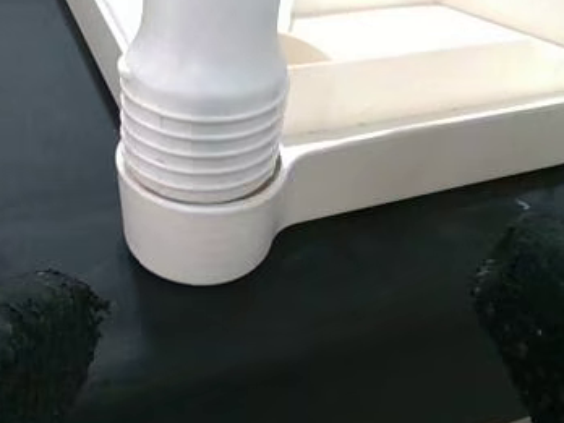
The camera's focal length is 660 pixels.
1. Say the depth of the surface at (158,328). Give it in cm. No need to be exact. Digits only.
20
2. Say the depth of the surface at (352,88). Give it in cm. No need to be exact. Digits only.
28
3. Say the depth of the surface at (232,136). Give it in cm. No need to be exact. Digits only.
18
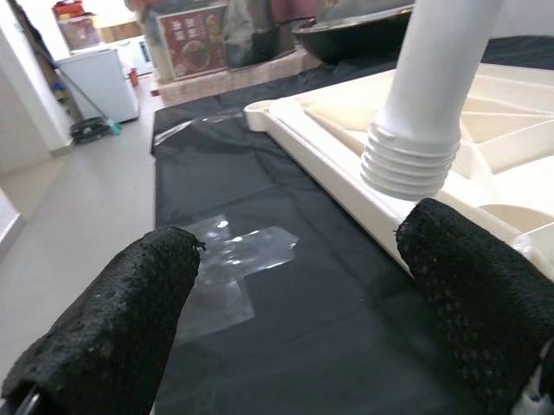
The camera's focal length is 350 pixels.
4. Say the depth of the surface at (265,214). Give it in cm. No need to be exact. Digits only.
36
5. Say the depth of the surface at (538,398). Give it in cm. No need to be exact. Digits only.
6
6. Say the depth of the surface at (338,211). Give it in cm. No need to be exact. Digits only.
34
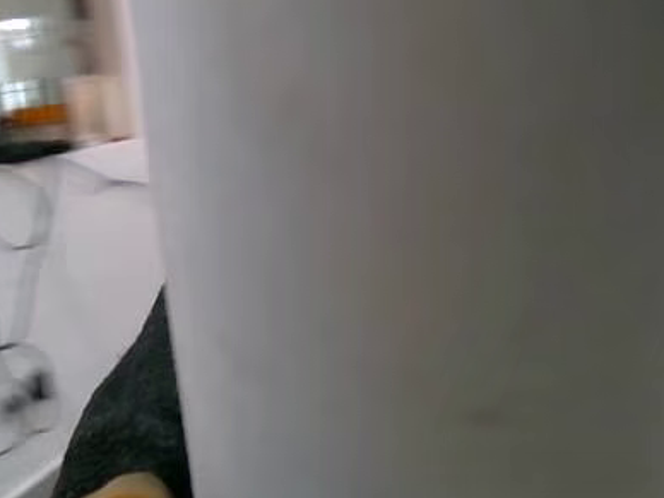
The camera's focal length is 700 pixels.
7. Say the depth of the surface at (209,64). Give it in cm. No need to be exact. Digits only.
5
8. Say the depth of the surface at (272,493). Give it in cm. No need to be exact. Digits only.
6
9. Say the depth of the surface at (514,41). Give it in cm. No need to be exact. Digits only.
4
